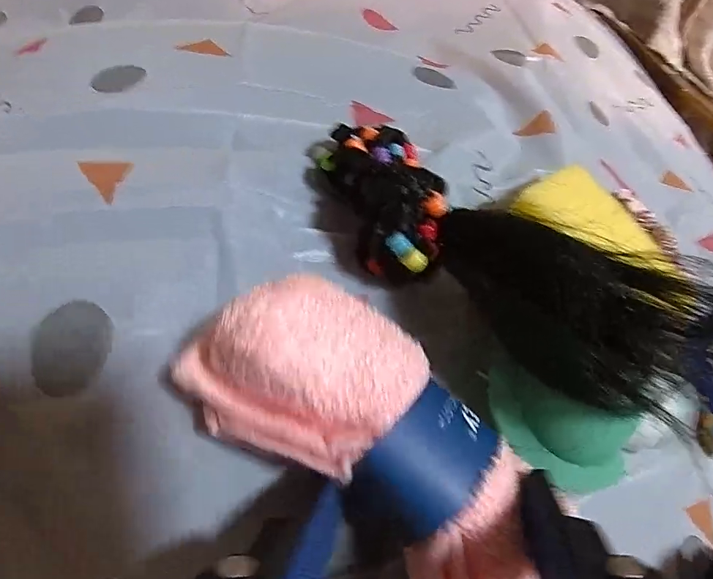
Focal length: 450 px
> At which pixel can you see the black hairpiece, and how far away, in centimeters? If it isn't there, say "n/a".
<556, 304>, 13 centimetres
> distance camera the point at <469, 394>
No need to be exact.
15 centimetres.
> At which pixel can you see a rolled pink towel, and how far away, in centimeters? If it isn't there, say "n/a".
<322, 377>, 10 centimetres
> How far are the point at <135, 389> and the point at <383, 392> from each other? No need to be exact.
7 centimetres.
